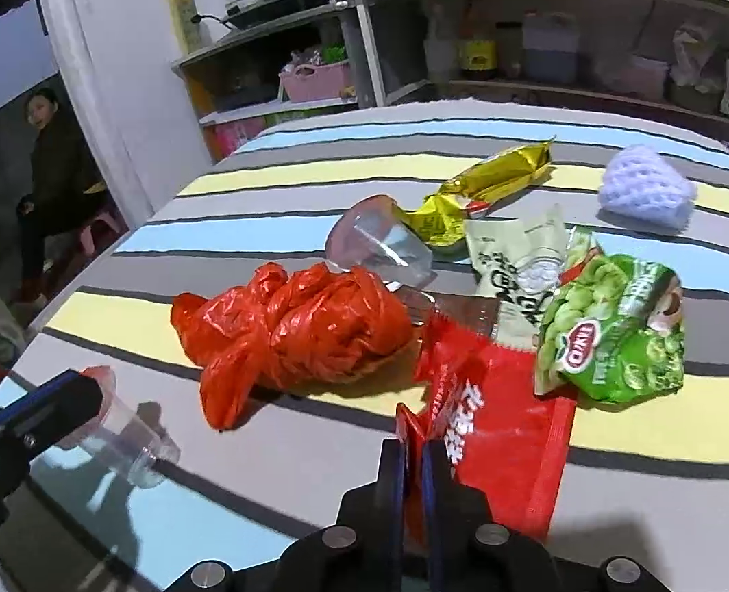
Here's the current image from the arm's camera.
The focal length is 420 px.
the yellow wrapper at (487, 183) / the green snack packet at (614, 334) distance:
151 mm
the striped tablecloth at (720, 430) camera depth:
114 mm
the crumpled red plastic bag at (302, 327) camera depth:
153 mm
